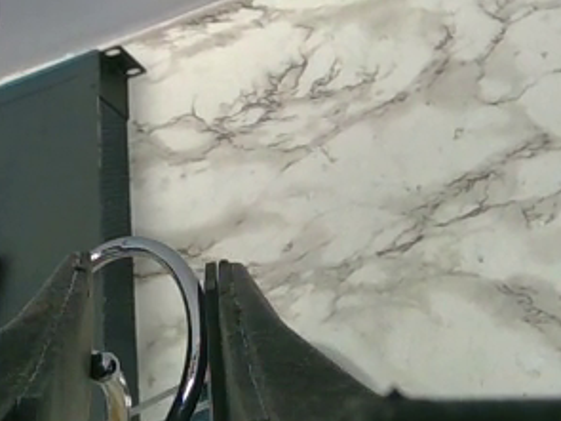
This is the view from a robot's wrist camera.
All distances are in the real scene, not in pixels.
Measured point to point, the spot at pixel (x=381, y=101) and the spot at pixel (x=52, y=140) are 25.0 centimetres apart.
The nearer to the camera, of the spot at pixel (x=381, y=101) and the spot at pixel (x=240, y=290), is the spot at pixel (x=240, y=290).
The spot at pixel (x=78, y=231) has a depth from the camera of 52.4 centimetres.
